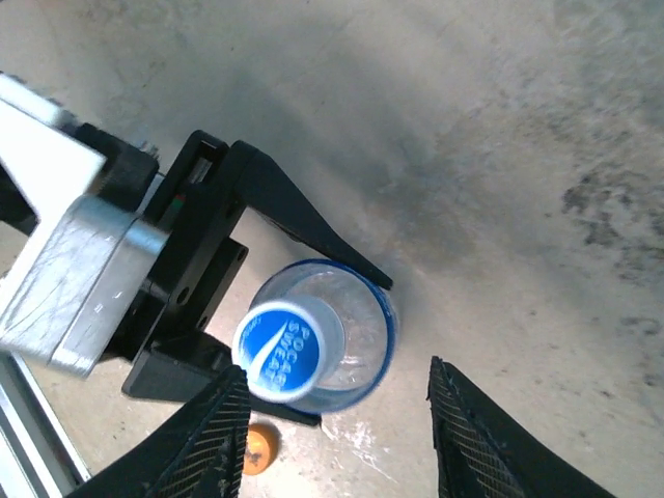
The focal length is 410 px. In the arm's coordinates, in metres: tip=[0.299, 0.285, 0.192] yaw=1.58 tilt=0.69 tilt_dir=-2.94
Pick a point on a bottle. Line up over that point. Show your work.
Bottle: at (314, 339)
Spot straight below the gripper: (365, 362)
Offset right in the picture ≈ -0.010 m
Offset up in the picture ≈ 0.010 m
Picture right, in the arm's axes = (cos(yaw), sin(yaw)) = (cos(1.58), sin(1.58)) = (-0.009, 1.000)
Picture up, in the arm's axes = (-sin(yaw), cos(yaw)) = (-1.000, -0.009)
Move = offset right × picture right + offset up × picture up = -0.010 × (-0.009, 1.000) + 0.010 × (-1.000, -0.009) = (-0.010, -0.010) m
New position = tip + move = (0.299, 0.285) + (-0.010, -0.010) = (0.289, 0.275) m
Distance to move = √((-0.010)² + (-0.010)²) = 0.014 m
Lined up before the move (within 0.02 m)? 0.014 < 0.02, so yes
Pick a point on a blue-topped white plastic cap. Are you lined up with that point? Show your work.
Blue-topped white plastic cap: at (277, 341)
Spot straight below the gripper: (365, 362)
Offset right in the picture ≈ -0.021 m
Offset up in the picture ≈ 0.009 m
Picture right, in the arm's axes = (cos(yaw), sin(yaw)) = (cos(1.58), sin(1.58)) = (-0.009, 1.000)
Picture up, in the arm's axes = (-sin(yaw), cos(yaw)) = (-1.000, -0.009)
Move = offset right × picture right + offset up × picture up = -0.021 × (-0.009, 1.000) + 0.009 × (-1.000, -0.009) = (-0.009, -0.021) m
New position = tip + move = (0.299, 0.285) + (-0.009, -0.021) = (0.290, 0.264) m
Distance to move = √((-0.009)² + (-0.021)²) = 0.023 m
Lined up (within 0.02 m)? 0.023 ≥ 0.02, so no
